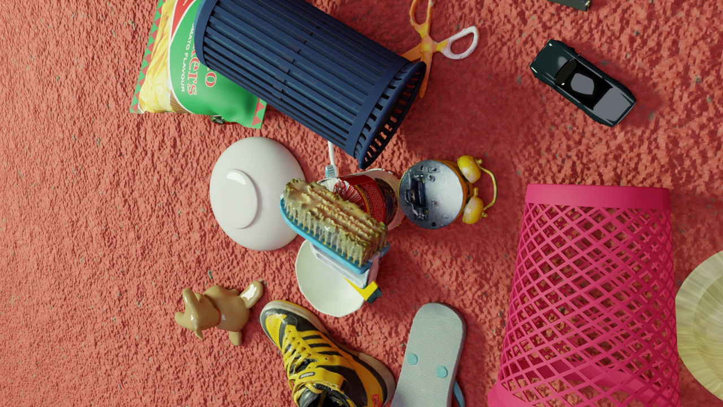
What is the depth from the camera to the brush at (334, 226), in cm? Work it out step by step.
Edges: (285, 186), (383, 253)
Real size across the line of sight ≈ 13.3 cm
Apparent size = √((383 - 285)² + (253 - 186)²) = 119 px
Focal length ≈ 520 px
Distance from the camera = focal length × real size / apparent size = 520 × 13.3 / 119 = 58.1 cm
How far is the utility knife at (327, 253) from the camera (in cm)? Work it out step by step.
Edges: (279, 202), (388, 250)
Real size across the line of sight ≈ 15.4 cm
Apparent size = √((388 - 279)² + (250 - 202)²) = 119 px
Distance from the camera = focal length × real size / apparent size = 520 × 15.4 / 119 = 67.3 cm
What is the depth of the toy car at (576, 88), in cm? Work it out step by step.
Edges: (539, 51), (626, 114)
Real size across the line of sight ≈ 11.2 cm
Apparent size = √((626 - 539)² + (114 - 51)²) = 107 px
Distance from the camera = focal length × real size / apparent size = 520 × 11.2 / 107 = 54.4 cm
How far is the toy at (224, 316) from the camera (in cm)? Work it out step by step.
Edges: (182, 293), (263, 293)
Real size across the line of sight ≈ 12.9 cm
Apparent size = 263 - 182 = 81 px
Distance from the camera = focal length × real size / apparent size = 520 × 12.9 / 81 = 82.8 cm
